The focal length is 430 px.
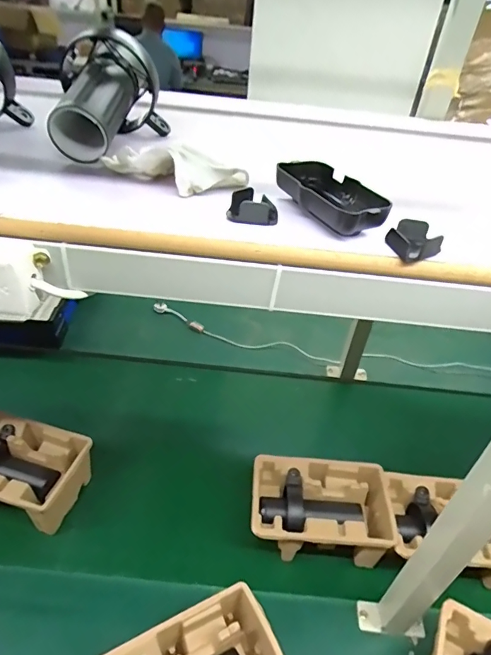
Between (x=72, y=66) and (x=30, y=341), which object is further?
(x=30, y=341)

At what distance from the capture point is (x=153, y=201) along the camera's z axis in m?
0.440

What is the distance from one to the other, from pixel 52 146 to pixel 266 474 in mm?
599

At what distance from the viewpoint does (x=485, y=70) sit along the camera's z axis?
1.339 meters

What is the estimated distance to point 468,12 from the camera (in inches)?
23.98

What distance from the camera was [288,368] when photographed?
1.108m

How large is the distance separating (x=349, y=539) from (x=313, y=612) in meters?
0.138

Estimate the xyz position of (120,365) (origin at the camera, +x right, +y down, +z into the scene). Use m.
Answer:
(-0.302, 0.092, 1.048)

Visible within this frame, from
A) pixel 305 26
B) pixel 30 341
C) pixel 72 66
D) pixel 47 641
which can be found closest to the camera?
pixel 72 66

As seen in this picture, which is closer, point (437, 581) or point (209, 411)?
point (437, 581)

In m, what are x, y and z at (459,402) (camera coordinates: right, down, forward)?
(0.537, 0.187, 1.088)

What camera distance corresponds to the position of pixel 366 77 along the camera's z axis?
170.4cm

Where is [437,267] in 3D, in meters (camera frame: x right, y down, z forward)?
(0.141, -0.044, 0.319)

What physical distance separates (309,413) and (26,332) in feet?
2.376

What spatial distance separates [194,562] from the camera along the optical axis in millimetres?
747

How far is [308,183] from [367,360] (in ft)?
2.590

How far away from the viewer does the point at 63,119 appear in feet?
1.299

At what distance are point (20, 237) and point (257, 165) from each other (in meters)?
0.328

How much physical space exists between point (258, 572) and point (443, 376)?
654 mm

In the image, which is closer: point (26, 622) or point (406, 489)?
point (26, 622)

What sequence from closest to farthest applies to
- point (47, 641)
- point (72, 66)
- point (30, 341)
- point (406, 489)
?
point (72, 66), point (47, 641), point (406, 489), point (30, 341)

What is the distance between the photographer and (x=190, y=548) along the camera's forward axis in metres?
0.752

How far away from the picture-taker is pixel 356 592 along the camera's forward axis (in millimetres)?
727
